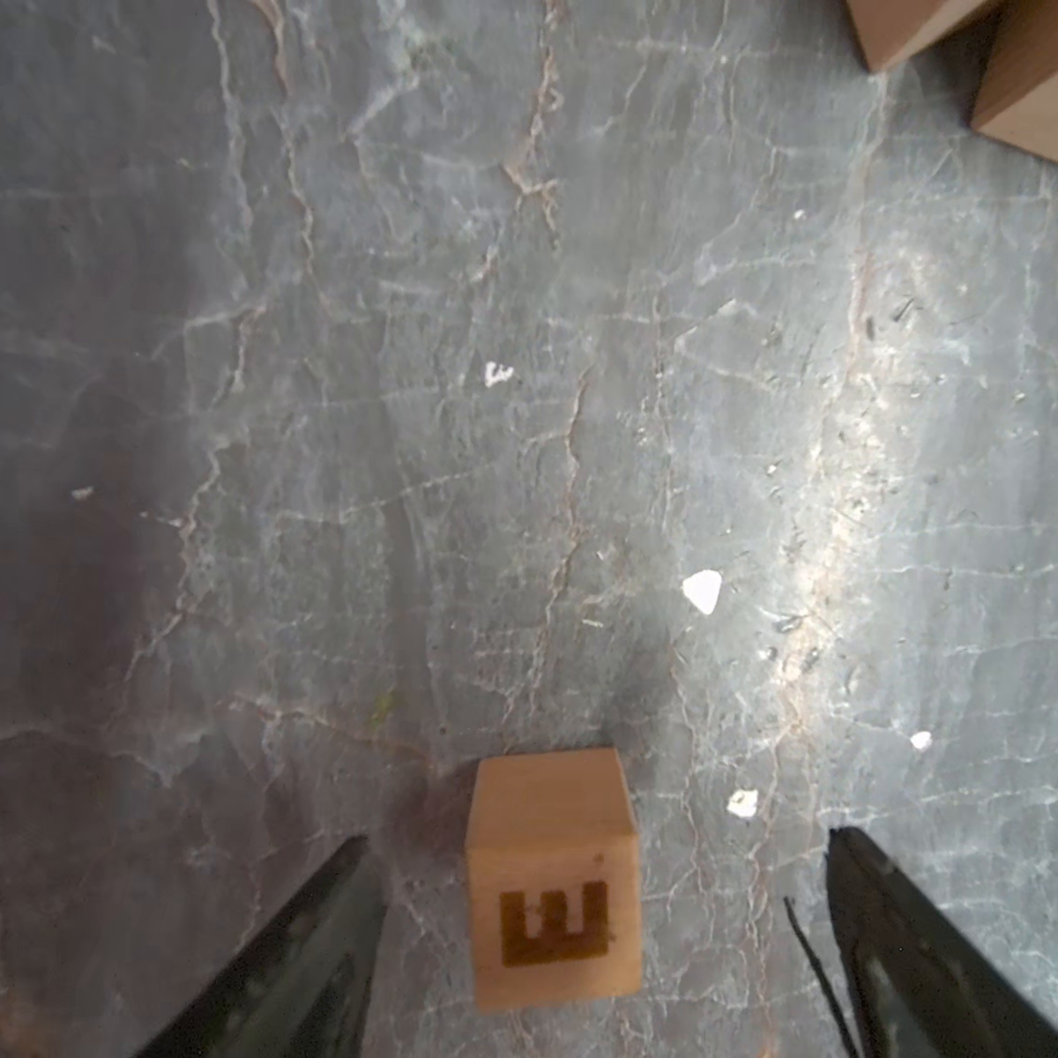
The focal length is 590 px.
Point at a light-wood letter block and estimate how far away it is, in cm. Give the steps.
Position in the image: (549, 843)
Endpoints: (469, 883), (638, 874)
Apparent size = sqrt((638 - 469)^2 + (883 - 874)^2) = 169 px
Real size: about 2.8 cm
Distance from the camera = focal length * real size / apparent size = 590 * 2.8 / 169 = 9.8 cm
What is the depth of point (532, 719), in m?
0.127
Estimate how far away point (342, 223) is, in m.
0.109
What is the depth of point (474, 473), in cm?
11.8
